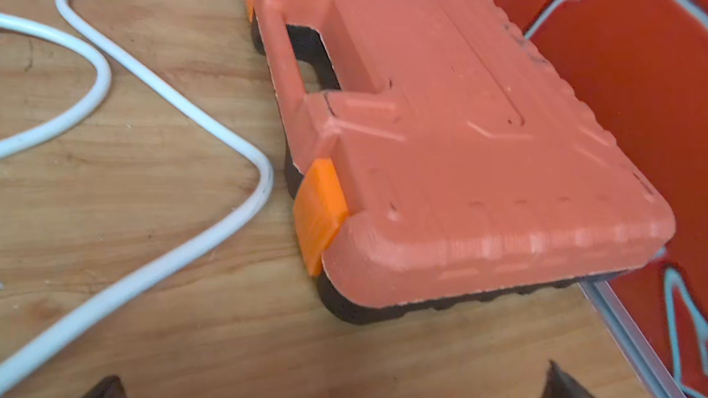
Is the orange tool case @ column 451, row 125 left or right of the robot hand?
right
